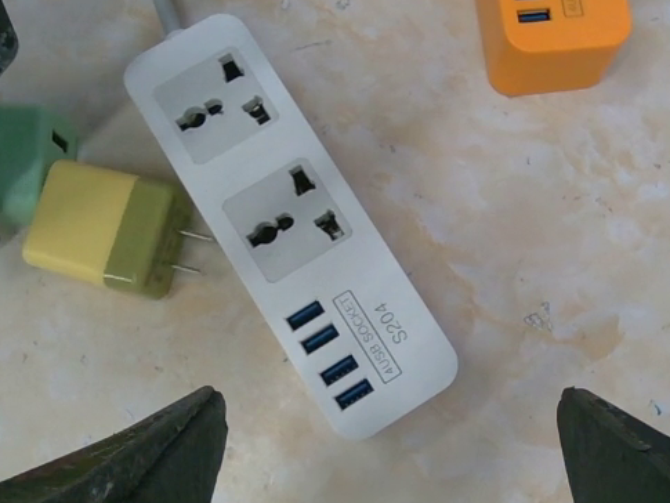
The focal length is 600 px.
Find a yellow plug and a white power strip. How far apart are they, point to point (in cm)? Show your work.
Yellow plug: pixel (112, 216), depth ≈ 20.7 cm
White power strip: pixel (357, 328), depth ≈ 20.1 cm
Offset in the image plane ≈ 9.4 cm
Depth offset = 20.7 − 20.1 = 0.6 cm
Total distance = √(offset in the image plane² + depth offset²) = √(9.4² + 0.6²) = 9.4 cm
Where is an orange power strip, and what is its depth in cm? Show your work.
Location: (556, 24)
Opposite edges: (482, 39), (625, 39)
Size in pixels = 625 − 482 = 143 px
Physical size ≈ 5.4 cm
Depth = focal length × physical size / size in pixels = 600 × 5.4 / 143 = 22.7 cm
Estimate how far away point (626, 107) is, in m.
0.248
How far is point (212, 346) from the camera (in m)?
0.229
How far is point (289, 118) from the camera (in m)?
0.210
